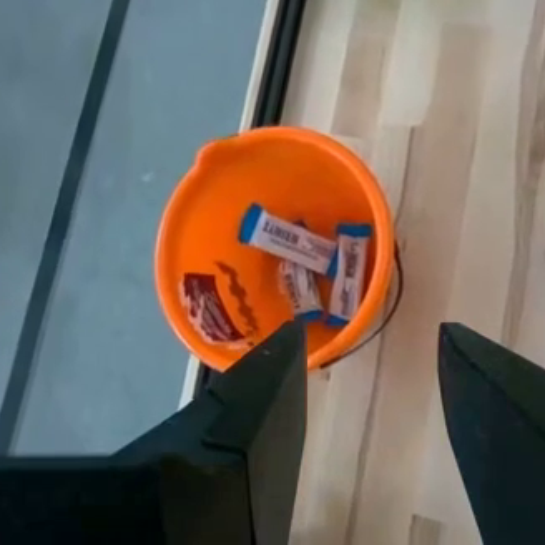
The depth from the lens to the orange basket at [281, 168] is 0.403 metres.
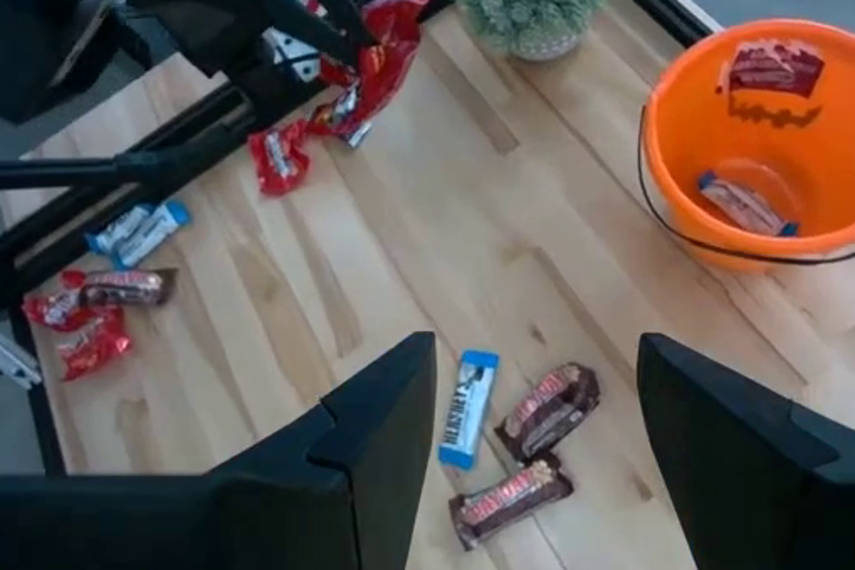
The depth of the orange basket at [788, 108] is 0.416 metres.
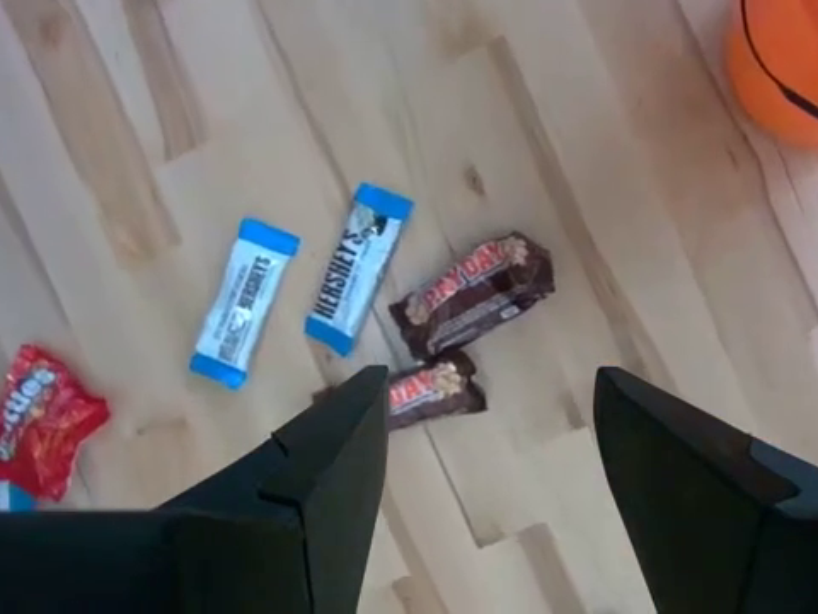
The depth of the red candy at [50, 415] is 0.318 metres.
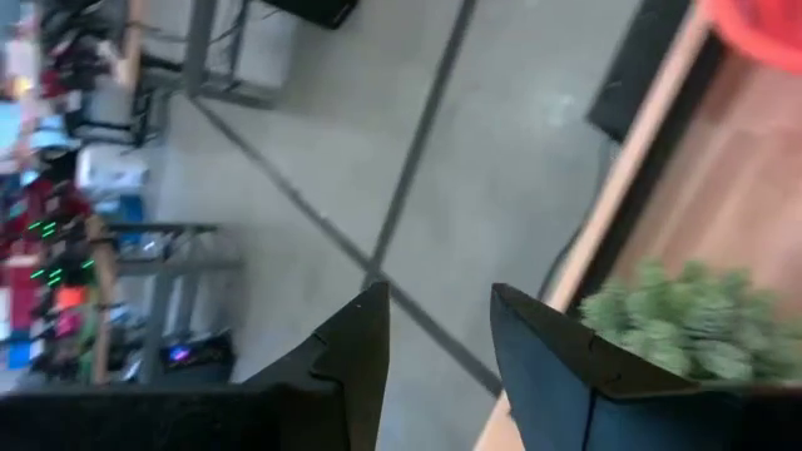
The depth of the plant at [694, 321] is 0.252 metres.
